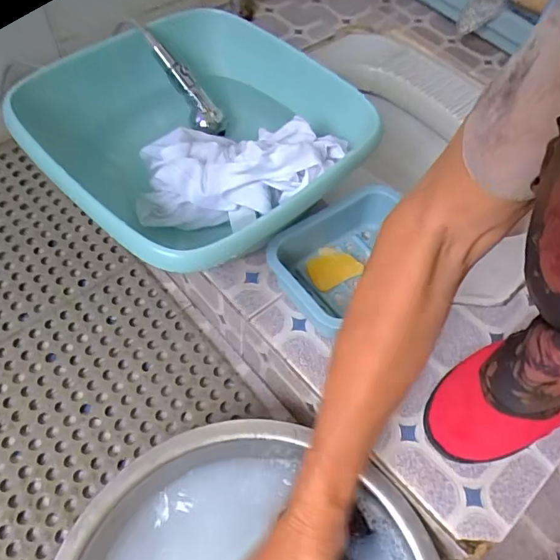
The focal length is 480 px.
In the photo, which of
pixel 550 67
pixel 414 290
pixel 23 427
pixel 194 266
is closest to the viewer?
pixel 550 67

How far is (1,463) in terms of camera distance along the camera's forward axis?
50.5 cm

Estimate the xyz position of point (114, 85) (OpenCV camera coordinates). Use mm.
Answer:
(-195, -229, 572)

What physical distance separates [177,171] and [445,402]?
0.35 metres

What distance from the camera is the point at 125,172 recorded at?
588 millimetres

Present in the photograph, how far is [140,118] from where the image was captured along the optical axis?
595 millimetres

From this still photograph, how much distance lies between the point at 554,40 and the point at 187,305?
0.49m

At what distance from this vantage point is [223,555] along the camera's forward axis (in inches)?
17.08

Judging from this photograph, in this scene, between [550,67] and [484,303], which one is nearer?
[550,67]

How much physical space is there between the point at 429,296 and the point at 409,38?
24.25 inches

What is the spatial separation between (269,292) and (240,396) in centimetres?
13.4

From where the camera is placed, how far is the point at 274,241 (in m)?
0.48

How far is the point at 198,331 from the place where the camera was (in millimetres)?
605

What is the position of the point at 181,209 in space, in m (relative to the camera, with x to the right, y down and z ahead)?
(-0.106, -0.076, 0.522)

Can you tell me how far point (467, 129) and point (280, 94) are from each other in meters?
0.37

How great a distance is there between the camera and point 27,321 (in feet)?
1.92

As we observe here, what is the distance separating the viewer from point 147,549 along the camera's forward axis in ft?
1.42

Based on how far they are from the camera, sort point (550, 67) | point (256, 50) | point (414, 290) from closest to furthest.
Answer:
point (550, 67) → point (414, 290) → point (256, 50)

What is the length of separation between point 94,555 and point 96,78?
1.643 ft

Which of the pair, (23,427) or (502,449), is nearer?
(502,449)

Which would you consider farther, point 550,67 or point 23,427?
point 23,427

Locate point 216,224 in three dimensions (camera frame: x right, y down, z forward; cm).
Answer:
(-6.9, -6.0, 52.9)

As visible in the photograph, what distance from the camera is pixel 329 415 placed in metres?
0.34
